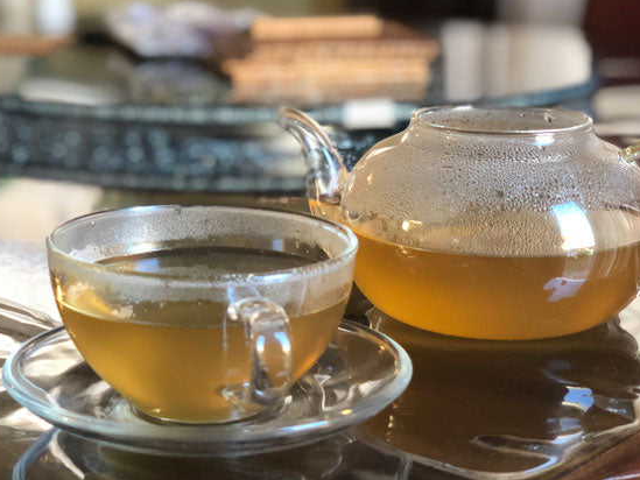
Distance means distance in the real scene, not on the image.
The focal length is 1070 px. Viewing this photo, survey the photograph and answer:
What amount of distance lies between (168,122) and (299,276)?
649 mm

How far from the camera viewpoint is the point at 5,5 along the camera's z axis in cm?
214

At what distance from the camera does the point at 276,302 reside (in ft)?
1.05

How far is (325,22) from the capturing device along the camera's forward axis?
4.34 feet

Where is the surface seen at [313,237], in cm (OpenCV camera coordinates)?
(0, 0, 38)

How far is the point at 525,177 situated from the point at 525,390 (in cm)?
9

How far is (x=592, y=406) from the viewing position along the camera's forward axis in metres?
0.38

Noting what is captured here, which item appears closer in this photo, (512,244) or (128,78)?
(512,244)

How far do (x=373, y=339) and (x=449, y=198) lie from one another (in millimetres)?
65

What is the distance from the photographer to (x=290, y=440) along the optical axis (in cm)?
32

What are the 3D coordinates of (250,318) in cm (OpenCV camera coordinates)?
(-2, 2, 30)

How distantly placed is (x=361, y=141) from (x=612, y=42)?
1.41 m

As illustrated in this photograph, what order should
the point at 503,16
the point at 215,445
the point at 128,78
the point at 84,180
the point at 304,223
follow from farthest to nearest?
the point at 503,16 → the point at 128,78 → the point at 84,180 → the point at 304,223 → the point at 215,445

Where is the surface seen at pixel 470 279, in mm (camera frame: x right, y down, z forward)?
(58, 15, 409)

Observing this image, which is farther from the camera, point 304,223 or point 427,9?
point 427,9

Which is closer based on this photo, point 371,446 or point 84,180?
point 371,446

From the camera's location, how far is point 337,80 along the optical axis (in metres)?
1.16

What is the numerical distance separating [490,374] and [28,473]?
0.18 meters

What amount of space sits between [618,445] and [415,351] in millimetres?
102

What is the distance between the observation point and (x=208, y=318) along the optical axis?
315mm

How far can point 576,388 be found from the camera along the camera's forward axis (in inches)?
15.4

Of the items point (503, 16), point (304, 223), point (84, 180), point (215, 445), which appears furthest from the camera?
point (503, 16)

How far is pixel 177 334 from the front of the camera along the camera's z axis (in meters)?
0.32
